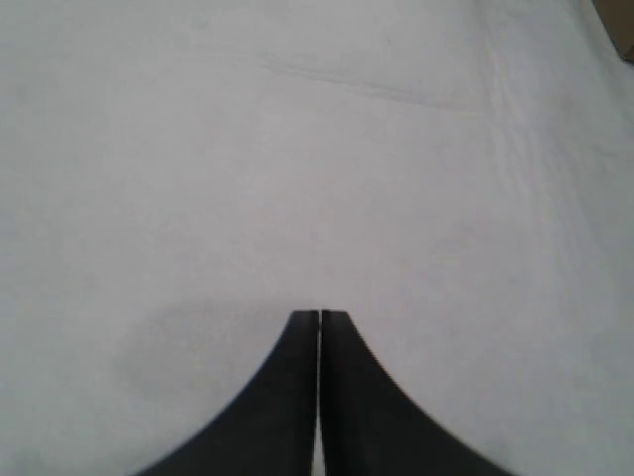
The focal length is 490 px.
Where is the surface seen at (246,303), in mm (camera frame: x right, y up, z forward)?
(-30, -36, 205)

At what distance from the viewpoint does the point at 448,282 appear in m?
0.233

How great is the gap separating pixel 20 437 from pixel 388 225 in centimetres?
17.1

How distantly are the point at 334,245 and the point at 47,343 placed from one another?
122mm

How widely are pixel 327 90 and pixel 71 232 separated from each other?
0.160 metres

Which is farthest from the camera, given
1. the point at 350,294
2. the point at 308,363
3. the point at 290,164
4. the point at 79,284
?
the point at 290,164

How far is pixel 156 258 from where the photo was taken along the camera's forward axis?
207mm

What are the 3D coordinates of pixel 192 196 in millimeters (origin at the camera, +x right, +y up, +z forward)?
(-58, 9, 228)

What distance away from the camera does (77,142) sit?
231 millimetres

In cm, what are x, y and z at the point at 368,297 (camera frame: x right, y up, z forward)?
(2.2, -3.6, 21.9)

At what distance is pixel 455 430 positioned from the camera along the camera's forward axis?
0.194 metres

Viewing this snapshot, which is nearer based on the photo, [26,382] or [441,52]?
[26,382]

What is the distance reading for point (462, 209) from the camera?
0.261 metres

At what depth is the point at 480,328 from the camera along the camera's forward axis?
0.223 meters

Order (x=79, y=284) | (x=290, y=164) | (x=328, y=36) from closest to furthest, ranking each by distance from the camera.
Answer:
1. (x=79, y=284)
2. (x=290, y=164)
3. (x=328, y=36)

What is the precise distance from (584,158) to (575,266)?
8.7cm

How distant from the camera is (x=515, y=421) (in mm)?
202

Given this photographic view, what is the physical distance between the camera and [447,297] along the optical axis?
228 millimetres

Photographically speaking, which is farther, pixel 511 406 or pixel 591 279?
pixel 591 279

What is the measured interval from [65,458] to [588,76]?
38.9 cm

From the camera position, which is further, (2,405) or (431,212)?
(431,212)

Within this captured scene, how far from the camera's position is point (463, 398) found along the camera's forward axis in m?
0.202

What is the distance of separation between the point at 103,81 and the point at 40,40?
0.143 ft
